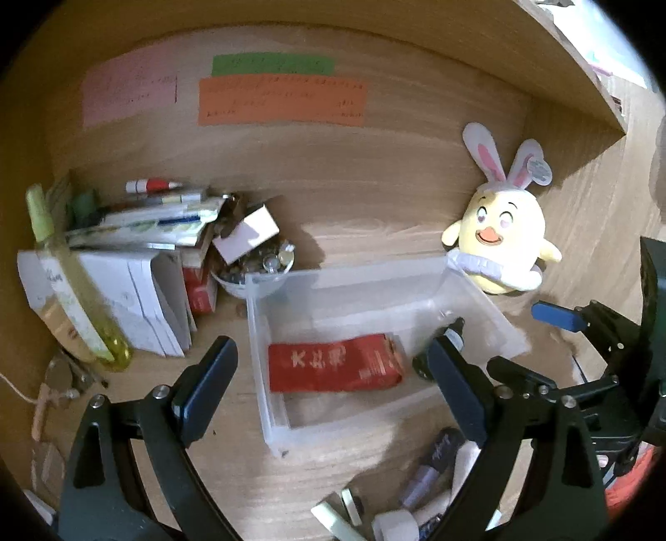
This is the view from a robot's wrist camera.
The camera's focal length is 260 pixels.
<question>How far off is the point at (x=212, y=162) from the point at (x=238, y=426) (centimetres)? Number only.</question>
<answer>29.9</answer>
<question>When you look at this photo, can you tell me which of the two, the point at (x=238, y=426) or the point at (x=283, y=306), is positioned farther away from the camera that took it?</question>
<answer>point at (x=283, y=306)</answer>
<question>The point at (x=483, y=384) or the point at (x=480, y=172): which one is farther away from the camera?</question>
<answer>point at (x=480, y=172)</answer>
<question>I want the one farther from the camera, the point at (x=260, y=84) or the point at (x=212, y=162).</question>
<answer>point at (x=212, y=162)</answer>
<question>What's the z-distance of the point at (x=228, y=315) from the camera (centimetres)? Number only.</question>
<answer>30.1</answer>
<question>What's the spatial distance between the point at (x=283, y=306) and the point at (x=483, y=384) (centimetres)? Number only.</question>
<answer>24.1</answer>
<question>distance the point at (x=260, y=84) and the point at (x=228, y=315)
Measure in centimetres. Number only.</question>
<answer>28.7</answer>
